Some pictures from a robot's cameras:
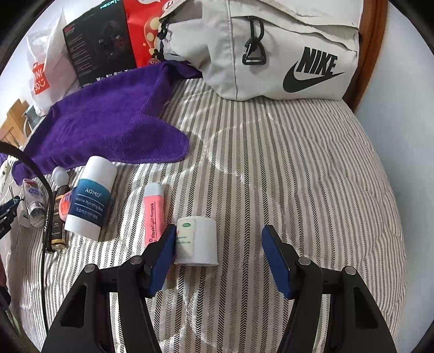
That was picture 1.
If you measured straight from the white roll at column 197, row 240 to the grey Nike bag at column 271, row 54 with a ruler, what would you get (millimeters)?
They're about 213 mm apart.
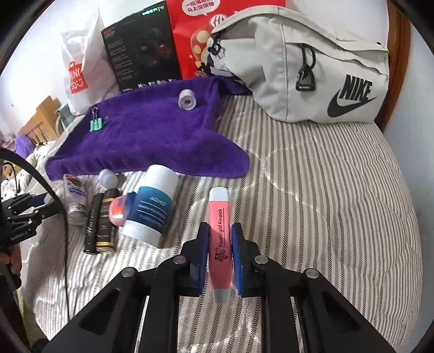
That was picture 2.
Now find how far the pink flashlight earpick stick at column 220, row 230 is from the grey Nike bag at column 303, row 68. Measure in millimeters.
Roughly 210 mm in a straight line.
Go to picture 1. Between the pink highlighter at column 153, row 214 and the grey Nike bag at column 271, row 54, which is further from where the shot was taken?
That's the grey Nike bag.
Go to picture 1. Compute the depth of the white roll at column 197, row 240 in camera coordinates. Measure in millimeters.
104 mm, roughly.
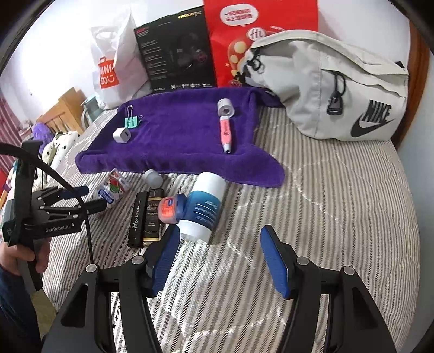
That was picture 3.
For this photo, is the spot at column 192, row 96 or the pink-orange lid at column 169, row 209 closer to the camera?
That would be the pink-orange lid at column 169, row 209.
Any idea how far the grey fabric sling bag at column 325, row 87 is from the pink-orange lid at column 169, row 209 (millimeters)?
Straight line: 265 mm.
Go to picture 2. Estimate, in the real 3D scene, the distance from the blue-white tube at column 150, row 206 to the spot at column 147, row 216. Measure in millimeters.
I'd say 9 mm.
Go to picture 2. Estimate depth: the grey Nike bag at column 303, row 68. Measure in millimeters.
Depth: 152 mm.
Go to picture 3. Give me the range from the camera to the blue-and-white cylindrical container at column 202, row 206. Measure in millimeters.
About 168 mm from the camera.
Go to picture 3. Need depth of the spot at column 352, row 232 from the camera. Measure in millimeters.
155 mm.
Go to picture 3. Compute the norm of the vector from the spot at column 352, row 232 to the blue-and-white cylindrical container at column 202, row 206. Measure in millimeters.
Approximately 188 mm.
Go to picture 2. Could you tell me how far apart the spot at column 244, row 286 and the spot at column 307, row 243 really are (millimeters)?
Around 99 mm.
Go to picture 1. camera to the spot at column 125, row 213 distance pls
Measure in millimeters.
About 134 mm from the camera.
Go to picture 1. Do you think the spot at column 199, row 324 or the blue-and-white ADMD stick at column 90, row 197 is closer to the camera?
The spot at column 199, row 324 is nearer.
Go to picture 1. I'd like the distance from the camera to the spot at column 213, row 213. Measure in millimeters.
It's roughly 135 mm from the lens.
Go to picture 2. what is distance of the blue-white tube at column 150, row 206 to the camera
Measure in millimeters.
That's 134 mm.
